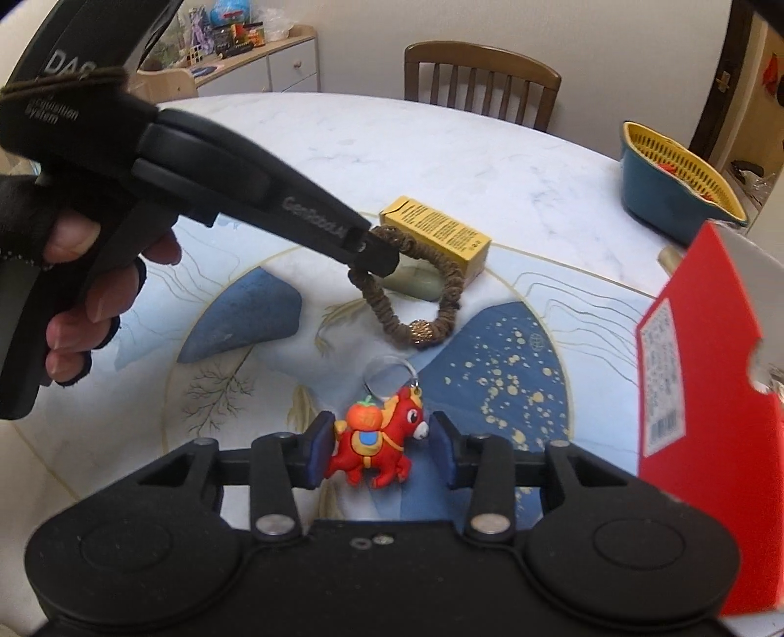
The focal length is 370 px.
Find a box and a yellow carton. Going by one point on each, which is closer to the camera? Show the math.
Box: pixel (687, 412), depth ~ 14.0 cm
Yellow carton: pixel (423, 222), depth ~ 24.2 cm
Compare the depths: 14.0 < 24.2
Closer to the camera: box
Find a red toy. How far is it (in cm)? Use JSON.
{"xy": [363, 448], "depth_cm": 13.4}
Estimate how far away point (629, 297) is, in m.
0.25
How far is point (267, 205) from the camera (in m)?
0.09
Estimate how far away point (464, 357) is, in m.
0.22
